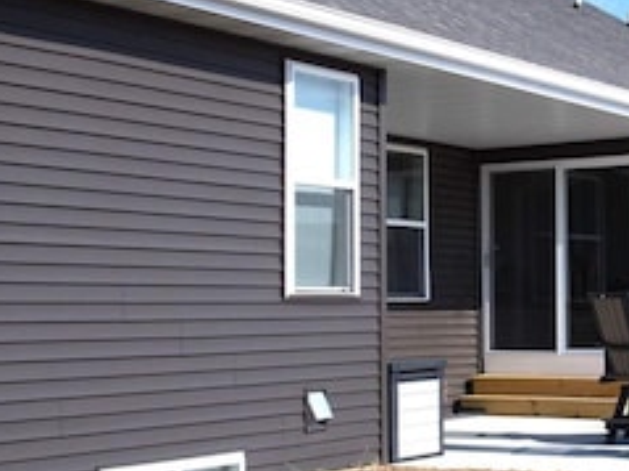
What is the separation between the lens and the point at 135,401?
25.0 feet

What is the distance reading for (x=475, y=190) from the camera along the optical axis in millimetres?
13639

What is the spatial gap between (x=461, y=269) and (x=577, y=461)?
410 cm

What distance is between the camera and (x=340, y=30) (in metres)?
8.56

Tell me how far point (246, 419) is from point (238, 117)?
173cm

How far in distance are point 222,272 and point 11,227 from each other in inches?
60.9

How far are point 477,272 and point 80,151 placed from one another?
22.5 ft

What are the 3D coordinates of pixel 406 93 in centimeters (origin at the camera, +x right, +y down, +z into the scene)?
(68, -105, 1064)

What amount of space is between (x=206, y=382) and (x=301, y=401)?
33.8 inches

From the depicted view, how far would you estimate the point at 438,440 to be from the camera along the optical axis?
384 inches

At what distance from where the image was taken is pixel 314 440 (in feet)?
29.0

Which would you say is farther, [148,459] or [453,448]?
[453,448]

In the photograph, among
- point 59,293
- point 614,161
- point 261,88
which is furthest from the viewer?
point 614,161

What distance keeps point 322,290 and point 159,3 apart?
2.25 m

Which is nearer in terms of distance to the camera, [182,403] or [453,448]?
[182,403]

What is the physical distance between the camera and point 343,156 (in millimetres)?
9118

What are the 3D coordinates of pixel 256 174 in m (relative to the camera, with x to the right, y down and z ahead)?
(-0.33, -0.35, 8.42)

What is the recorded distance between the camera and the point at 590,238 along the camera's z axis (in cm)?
1333

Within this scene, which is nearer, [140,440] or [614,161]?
[140,440]

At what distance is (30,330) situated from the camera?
23.1ft

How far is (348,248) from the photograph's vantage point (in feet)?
30.3

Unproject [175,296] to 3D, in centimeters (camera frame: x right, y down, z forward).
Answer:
(-74, 33, 786)

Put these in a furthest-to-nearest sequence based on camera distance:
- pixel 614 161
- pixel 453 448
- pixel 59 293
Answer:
pixel 614 161, pixel 453 448, pixel 59 293
